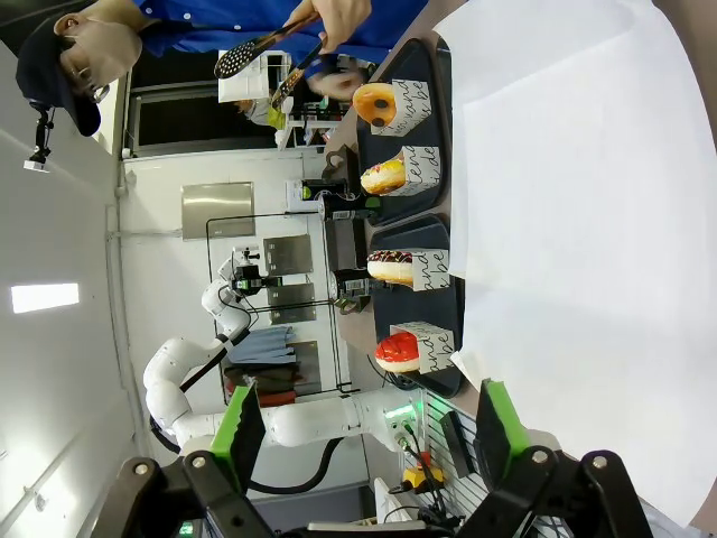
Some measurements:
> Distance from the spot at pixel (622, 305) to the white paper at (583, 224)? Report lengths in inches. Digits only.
2.9
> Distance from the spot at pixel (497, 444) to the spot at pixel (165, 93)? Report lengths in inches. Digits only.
205.3
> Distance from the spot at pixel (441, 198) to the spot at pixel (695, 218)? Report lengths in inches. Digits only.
14.6
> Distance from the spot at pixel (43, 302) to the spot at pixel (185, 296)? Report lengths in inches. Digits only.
73.5
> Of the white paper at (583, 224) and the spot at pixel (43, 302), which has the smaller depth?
white paper at (583, 224)
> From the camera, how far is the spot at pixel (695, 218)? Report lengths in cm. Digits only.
19.4
